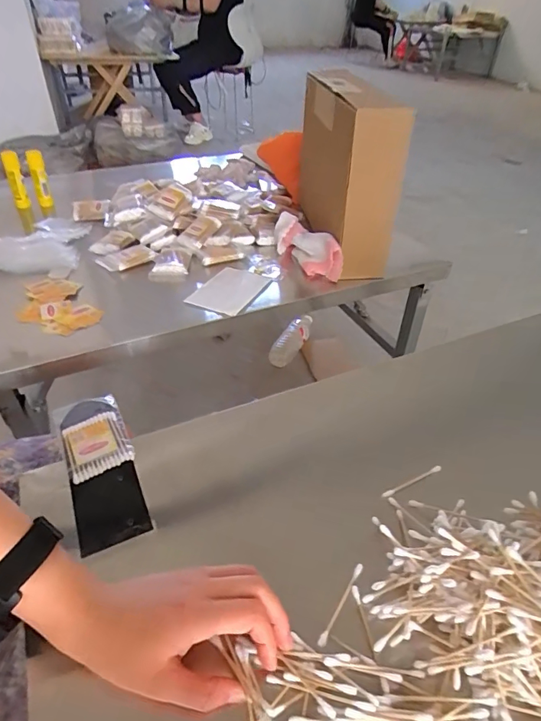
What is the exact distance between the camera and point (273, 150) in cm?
107.3

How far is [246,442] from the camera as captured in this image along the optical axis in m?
2.10

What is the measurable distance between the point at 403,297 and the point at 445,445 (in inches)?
23.69

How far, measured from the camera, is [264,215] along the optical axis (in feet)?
3.01

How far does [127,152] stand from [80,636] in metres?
2.74

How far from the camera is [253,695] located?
296 millimetres

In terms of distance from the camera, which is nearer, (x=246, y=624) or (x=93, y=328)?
(x=246, y=624)

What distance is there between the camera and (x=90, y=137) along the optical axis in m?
2.53

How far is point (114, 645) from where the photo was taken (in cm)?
29.1

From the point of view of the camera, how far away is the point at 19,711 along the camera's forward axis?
0.39 meters

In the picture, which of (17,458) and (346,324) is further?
(346,324)

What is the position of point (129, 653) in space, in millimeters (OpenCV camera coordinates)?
(-90, 186, 289)

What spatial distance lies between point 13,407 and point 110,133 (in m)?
2.38

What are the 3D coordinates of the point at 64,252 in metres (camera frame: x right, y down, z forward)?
(-0.361, -0.190, 0.797)

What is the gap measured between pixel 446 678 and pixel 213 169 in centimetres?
118.0

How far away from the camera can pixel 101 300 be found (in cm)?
71.4

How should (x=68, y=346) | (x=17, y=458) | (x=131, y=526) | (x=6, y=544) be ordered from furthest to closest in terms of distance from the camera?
(x=68, y=346) > (x=17, y=458) > (x=131, y=526) > (x=6, y=544)

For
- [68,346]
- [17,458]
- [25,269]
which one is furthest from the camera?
[25,269]

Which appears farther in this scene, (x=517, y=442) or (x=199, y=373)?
(x=517, y=442)

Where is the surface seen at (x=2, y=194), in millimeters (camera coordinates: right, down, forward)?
(-631, -392, 1069)

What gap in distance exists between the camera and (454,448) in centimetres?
172.1

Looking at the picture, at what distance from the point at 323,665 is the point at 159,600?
0.12 metres

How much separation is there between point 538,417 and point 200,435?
1.40 m
